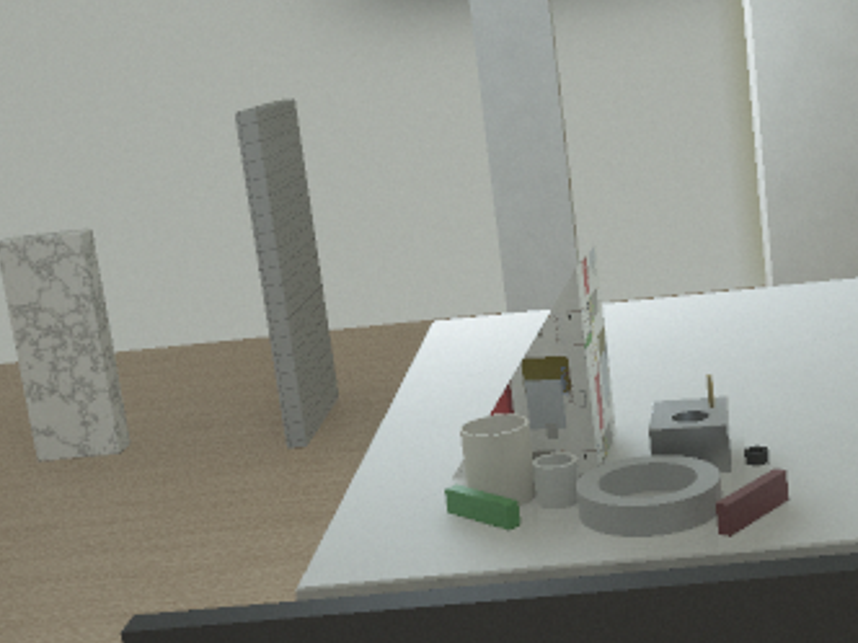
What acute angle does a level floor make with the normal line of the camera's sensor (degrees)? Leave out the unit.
12
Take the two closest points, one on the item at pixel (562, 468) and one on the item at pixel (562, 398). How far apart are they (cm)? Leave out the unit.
4
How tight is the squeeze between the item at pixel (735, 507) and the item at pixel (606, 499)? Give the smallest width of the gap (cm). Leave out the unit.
2
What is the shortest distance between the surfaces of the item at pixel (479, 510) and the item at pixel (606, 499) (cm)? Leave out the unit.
4
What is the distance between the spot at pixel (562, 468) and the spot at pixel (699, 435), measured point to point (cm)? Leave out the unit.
12
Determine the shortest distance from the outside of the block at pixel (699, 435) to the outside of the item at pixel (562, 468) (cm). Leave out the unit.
7
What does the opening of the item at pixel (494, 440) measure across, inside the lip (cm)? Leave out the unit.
5
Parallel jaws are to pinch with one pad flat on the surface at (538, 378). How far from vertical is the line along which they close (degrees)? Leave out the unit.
90
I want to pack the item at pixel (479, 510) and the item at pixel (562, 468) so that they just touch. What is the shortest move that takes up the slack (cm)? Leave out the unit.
3
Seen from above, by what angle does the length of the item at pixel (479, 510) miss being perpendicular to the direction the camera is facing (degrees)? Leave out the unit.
51
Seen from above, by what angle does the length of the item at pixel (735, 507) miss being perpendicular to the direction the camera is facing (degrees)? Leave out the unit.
44
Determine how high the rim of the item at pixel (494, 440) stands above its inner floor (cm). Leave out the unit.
6
